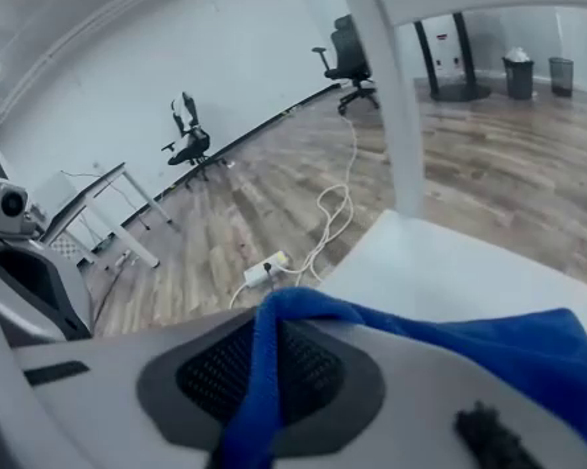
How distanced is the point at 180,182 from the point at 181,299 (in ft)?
8.531

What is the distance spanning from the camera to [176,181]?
2.884 metres

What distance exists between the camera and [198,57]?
2.089 metres

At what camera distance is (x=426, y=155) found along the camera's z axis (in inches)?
36.68

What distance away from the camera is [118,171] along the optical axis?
1293 millimetres

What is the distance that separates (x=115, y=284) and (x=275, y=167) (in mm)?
1847

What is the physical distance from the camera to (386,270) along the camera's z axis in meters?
0.190

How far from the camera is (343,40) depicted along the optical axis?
1674 millimetres

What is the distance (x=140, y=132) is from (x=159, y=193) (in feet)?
3.429

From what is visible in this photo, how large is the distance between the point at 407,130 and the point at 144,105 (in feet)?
11.538

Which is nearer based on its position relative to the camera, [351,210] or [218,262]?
[351,210]

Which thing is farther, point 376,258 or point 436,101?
point 436,101

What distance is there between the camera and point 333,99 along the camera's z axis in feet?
8.302

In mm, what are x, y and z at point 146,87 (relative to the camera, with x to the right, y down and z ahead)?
(-2149, -2136, 1980)

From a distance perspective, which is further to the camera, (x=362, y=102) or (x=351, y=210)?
(x=362, y=102)

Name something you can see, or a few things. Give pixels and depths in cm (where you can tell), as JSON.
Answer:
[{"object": "seat", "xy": [349, 70], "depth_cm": 158.7}, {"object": "blue cloth", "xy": [480, 352]}]

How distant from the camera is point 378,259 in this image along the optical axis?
0.661 feet

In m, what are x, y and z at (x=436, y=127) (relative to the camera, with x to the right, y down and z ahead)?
(0.958, -0.662, 1.056)
